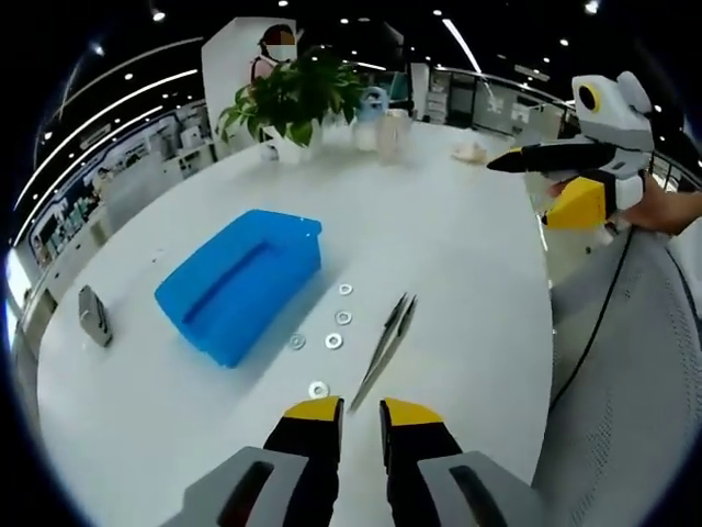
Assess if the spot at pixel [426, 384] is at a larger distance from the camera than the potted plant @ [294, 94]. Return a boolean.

False

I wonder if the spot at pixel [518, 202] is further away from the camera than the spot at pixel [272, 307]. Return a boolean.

True

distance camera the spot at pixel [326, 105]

That's 42.9 cm.

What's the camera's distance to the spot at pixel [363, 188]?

Maybe 41.3 cm.

